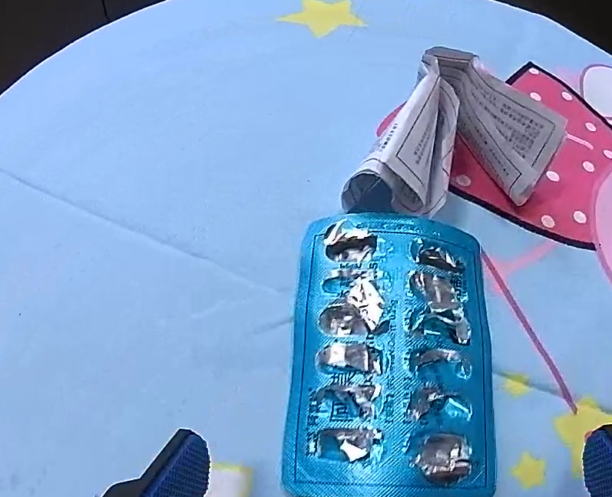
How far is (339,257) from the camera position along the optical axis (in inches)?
6.40

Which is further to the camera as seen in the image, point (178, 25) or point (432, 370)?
point (178, 25)

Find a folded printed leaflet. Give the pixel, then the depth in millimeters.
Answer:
[451,137], 171 millimeters

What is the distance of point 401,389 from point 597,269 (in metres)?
0.11

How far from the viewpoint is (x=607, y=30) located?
3.560 ft

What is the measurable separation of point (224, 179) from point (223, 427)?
0.10 metres

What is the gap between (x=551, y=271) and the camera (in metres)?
0.17

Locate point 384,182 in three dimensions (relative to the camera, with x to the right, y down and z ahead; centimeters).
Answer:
(2.7, -2.3, 16.3)

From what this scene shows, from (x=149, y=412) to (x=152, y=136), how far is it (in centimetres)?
12.8

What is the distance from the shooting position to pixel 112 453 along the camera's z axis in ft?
0.45

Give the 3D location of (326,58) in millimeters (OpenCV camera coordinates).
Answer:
(8, -104, 243)

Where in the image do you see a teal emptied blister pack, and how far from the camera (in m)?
(389, 367), 0.139 m

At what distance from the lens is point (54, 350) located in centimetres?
15.8

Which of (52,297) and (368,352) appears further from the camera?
(52,297)

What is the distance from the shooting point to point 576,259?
173 mm

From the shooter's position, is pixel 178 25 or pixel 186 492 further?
pixel 178 25

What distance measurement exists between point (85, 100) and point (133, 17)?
0.284 ft

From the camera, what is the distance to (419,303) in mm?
150

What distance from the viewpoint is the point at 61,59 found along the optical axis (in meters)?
0.26
